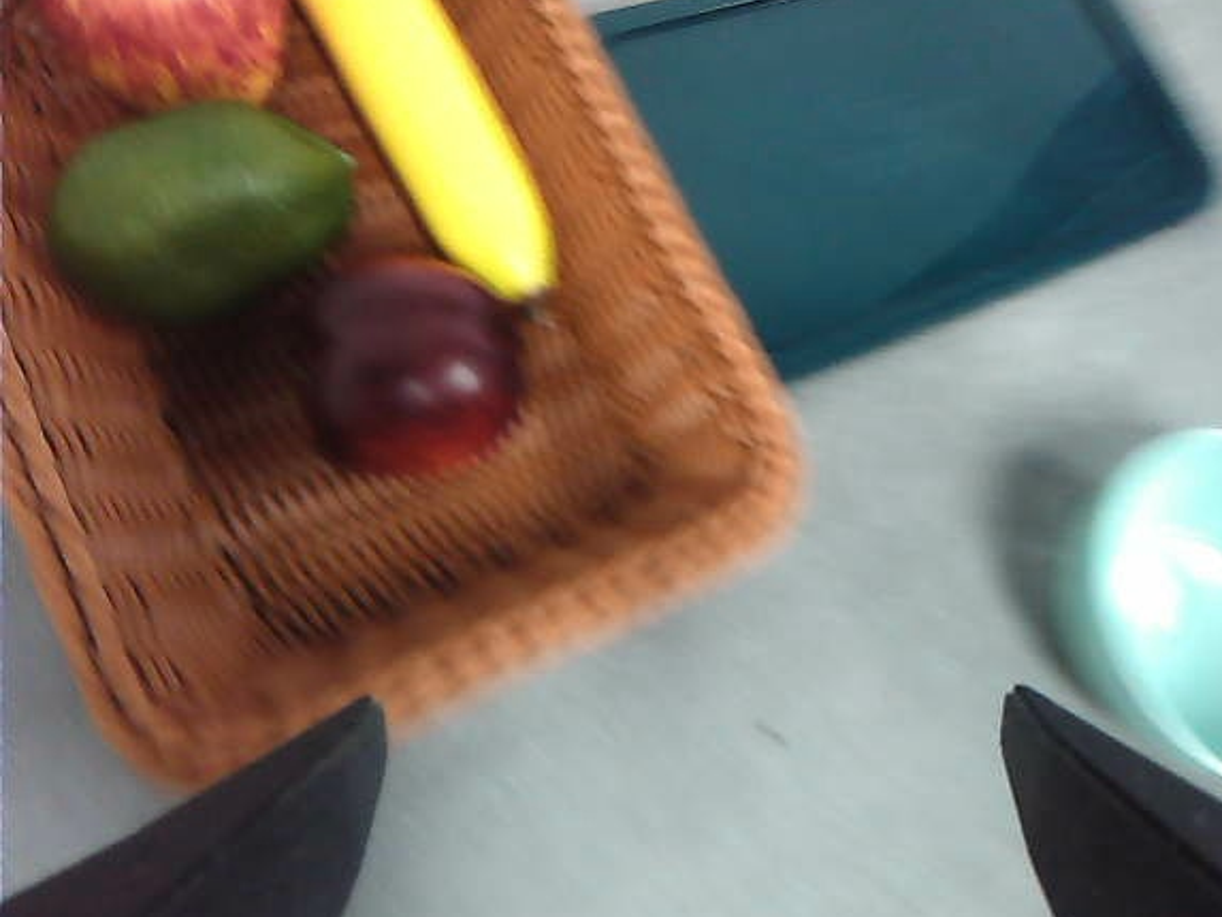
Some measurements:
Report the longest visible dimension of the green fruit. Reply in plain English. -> Based on the photo, the length of the green fruit is estimated at 8.3 cm.
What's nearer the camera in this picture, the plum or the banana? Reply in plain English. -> Between the plum and the banana, the lens is nearest to the plum.
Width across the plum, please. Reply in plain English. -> To grasp the plum, the gripper must open about 5.6 cm.
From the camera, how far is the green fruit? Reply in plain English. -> The scene depth at the green fruit is 27.2 cm.
